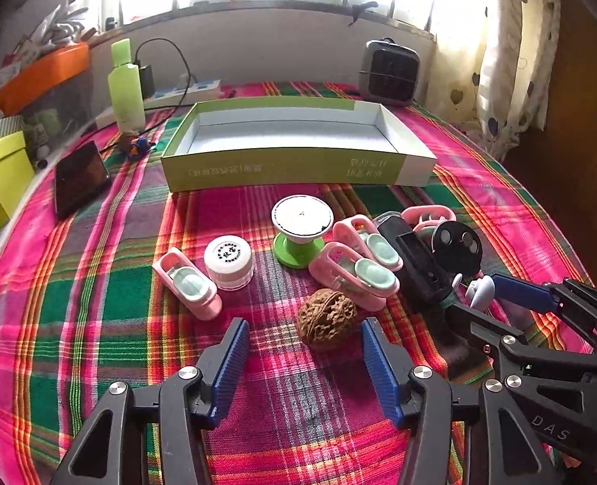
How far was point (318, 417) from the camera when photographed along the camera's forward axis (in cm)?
9.6

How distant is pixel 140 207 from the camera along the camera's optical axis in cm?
18.3

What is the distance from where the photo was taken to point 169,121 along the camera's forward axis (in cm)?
31.5

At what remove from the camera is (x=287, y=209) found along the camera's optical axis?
14.0cm

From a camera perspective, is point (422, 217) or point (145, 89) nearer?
point (422, 217)

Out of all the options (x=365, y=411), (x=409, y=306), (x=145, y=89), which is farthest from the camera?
(x=145, y=89)

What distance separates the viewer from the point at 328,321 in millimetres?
108

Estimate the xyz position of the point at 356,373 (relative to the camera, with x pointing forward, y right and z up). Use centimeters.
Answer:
(11.1, 2.9, -6.5)

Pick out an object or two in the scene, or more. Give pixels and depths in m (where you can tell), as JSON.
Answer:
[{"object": "phone", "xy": [79, 177]}, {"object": "small white jar", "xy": [229, 261], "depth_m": 0.131}, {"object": "green bottle", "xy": [125, 89], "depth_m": 0.246}, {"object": "walnut", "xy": [327, 319], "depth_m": 0.108}, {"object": "open green-and-white box", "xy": [296, 171], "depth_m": 0.199}]

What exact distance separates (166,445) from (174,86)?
2.220ft

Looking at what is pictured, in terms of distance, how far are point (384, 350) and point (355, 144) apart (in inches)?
9.47

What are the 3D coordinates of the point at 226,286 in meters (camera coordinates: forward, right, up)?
(0.134, -0.040, -0.024)

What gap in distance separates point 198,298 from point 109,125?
0.47m

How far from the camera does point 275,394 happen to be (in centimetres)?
10.3

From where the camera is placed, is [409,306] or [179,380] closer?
[179,380]

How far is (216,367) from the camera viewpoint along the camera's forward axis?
0.08 meters

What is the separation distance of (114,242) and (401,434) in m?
0.23

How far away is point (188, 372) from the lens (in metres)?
0.07
